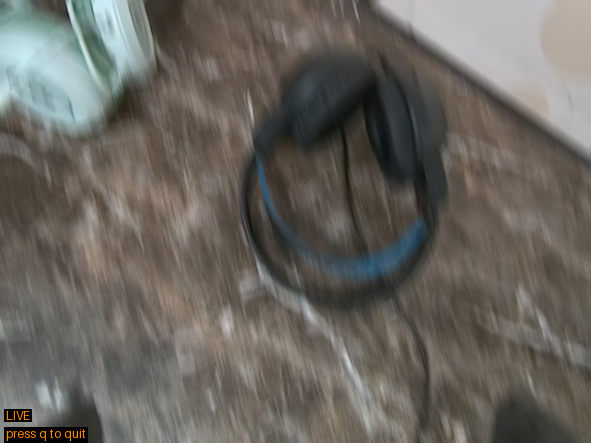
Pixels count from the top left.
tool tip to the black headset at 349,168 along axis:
32.2 cm.
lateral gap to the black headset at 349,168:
Right: 5.5 cm.
